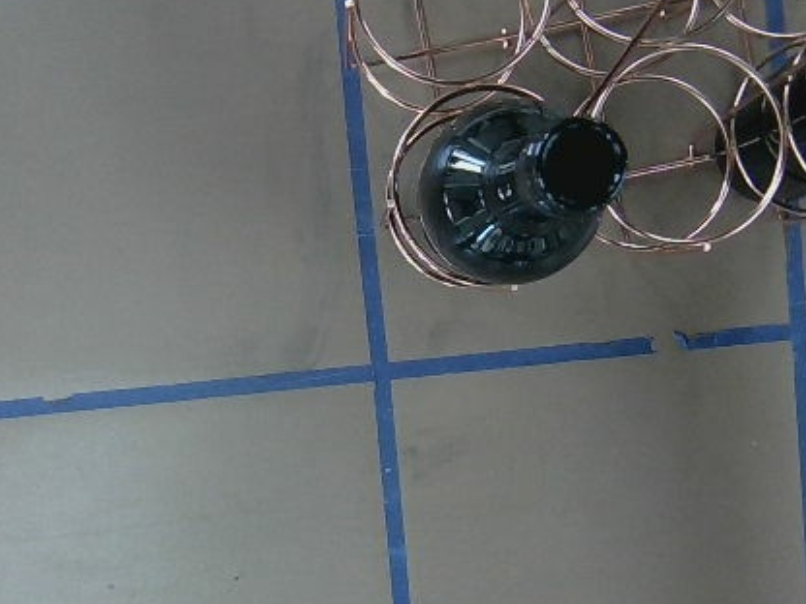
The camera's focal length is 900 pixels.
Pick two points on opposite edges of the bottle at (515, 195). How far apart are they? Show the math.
True size ≈ 6.9 cm
Endpoints: (490, 283), (542, 106)
Size in pixels = sqrt((542 - 490)^2 + (283 - 106)^2) = 184 px
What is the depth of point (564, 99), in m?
0.499
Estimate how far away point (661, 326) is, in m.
0.507
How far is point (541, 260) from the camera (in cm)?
34.1
